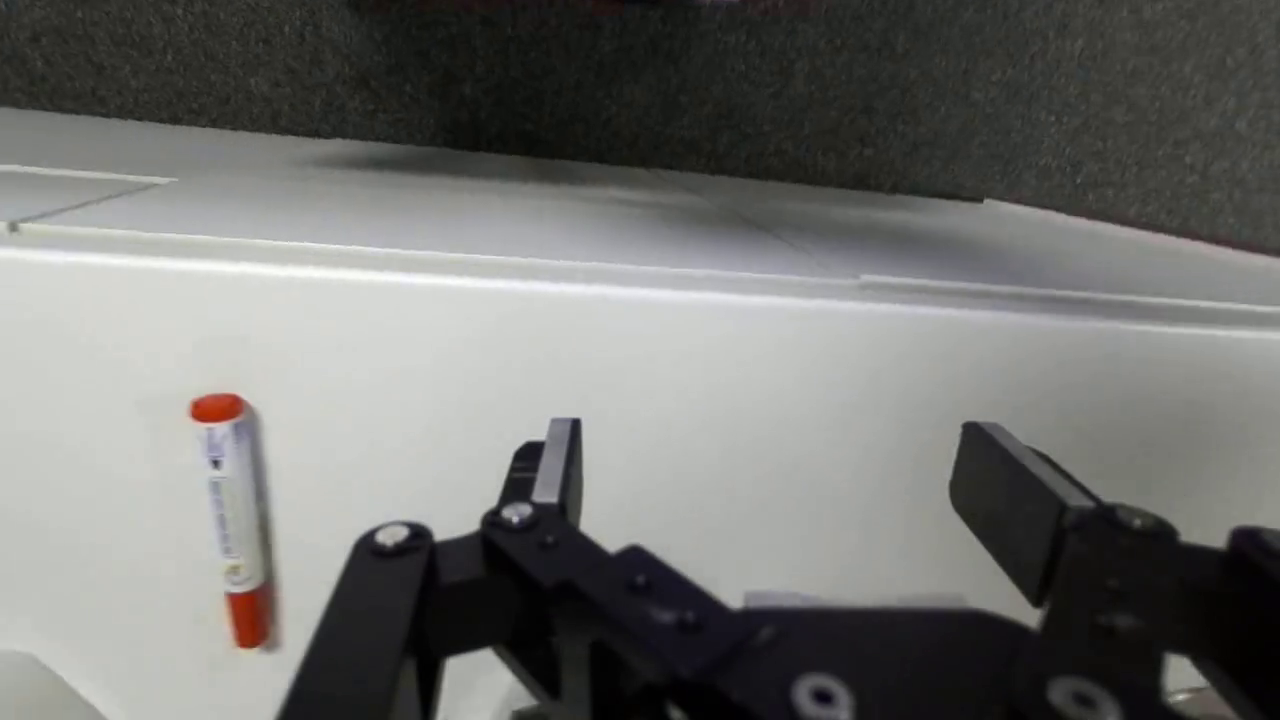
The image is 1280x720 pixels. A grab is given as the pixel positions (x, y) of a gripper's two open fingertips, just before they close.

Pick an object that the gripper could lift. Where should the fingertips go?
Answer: [[184, 473], [275, 482]]

